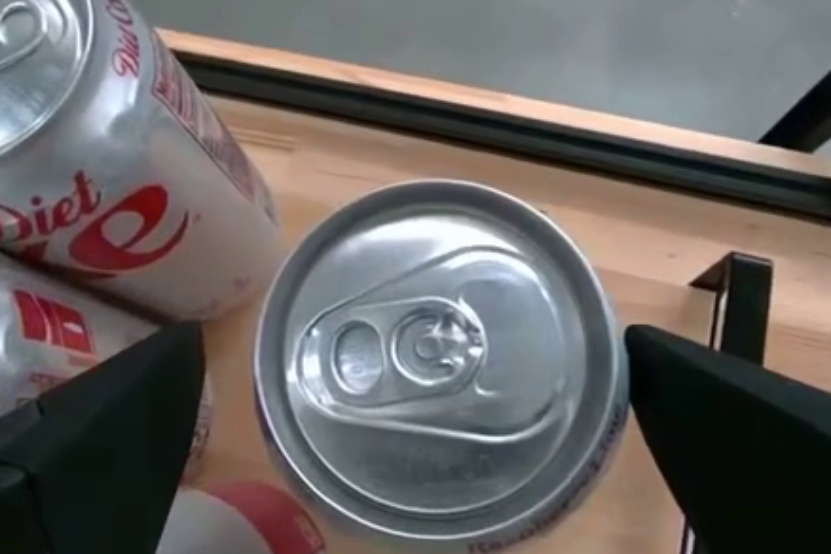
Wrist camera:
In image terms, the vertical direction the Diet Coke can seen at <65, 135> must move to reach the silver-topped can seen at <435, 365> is down.
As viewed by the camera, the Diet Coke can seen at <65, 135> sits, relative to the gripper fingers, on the left.
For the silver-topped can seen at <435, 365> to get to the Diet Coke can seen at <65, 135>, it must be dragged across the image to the left.
